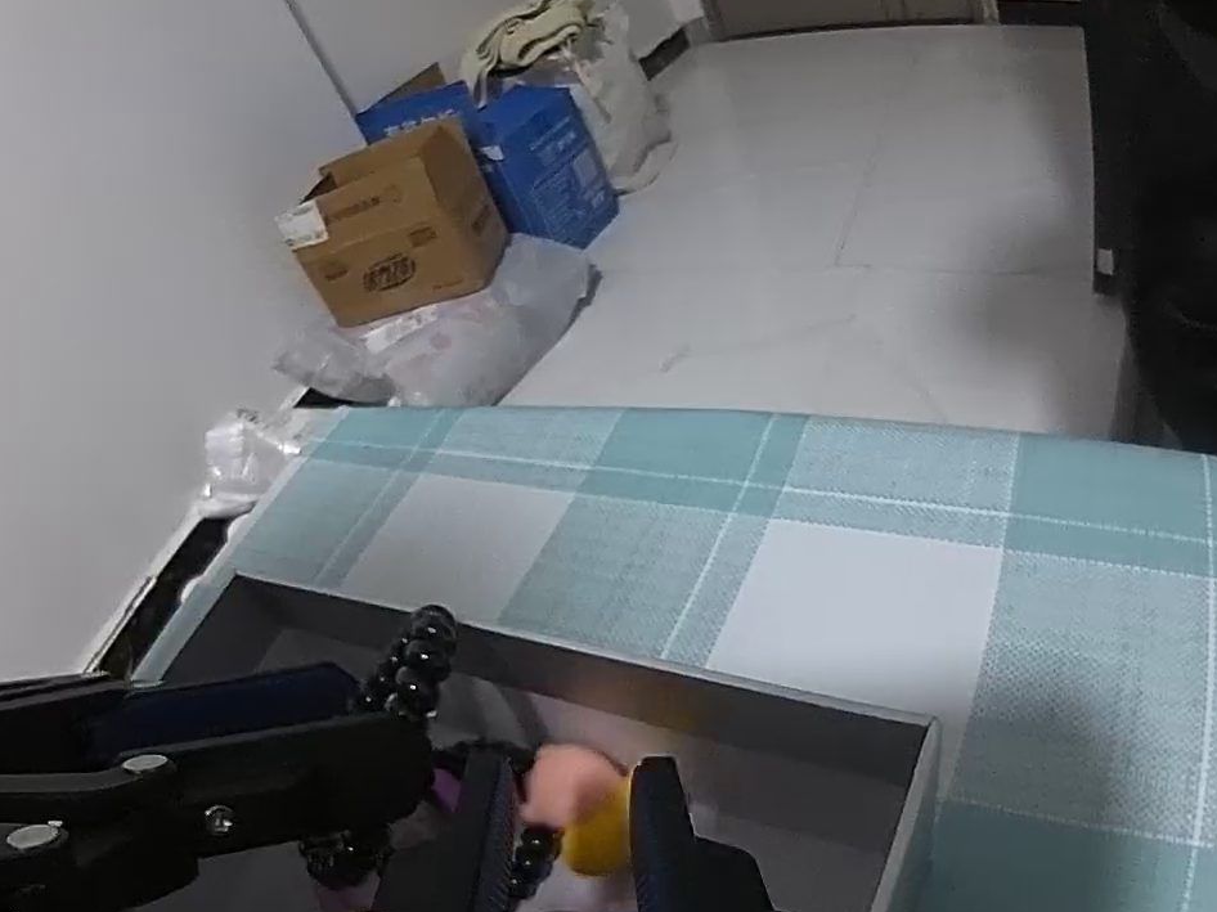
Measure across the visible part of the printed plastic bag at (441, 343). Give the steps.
True span ≈ 43.4 cm
Opposite edges: (322, 391), (590, 285)
Span in pixels = √((590 - 322)² + (391 - 285)²) = 288 px
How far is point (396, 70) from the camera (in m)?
1.212
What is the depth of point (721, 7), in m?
1.930
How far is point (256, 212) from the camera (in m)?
1.052
